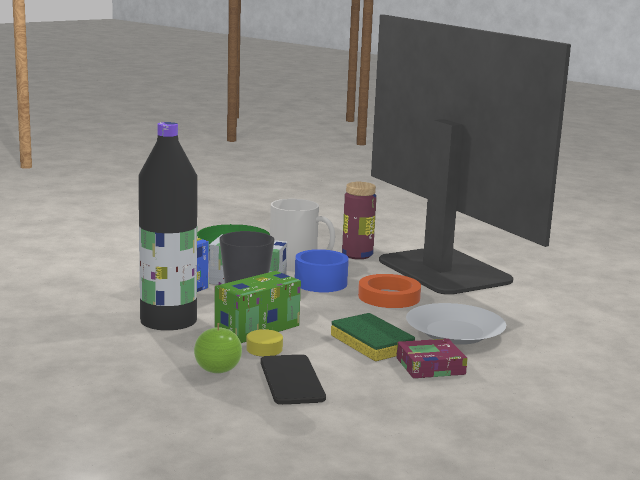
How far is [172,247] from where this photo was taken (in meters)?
1.502

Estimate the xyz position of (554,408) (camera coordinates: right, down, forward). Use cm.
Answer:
(31.1, 22.3, 133.4)

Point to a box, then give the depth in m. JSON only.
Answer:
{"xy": [258, 304], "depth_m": 1.507}

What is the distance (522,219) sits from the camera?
5.425 ft

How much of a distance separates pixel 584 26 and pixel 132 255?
312.2 centimetres

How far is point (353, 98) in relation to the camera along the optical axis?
10.817ft

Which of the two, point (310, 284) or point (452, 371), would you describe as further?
point (310, 284)

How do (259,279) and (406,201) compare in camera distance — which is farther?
(406,201)

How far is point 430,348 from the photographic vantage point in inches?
56.84

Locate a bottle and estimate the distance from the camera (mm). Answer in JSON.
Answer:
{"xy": [168, 235], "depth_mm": 1496}

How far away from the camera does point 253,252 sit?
5.266 feet

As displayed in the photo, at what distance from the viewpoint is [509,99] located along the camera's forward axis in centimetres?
164.8

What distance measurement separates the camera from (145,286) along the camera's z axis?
153.1cm

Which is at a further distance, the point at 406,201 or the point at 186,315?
the point at 406,201

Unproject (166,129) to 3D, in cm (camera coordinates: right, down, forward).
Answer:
(-22.5, -16.2, 147.8)

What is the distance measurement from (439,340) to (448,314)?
0.157 metres

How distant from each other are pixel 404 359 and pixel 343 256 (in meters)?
0.371

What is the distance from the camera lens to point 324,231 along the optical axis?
6.840 ft

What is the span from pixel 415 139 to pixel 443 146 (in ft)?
0.412
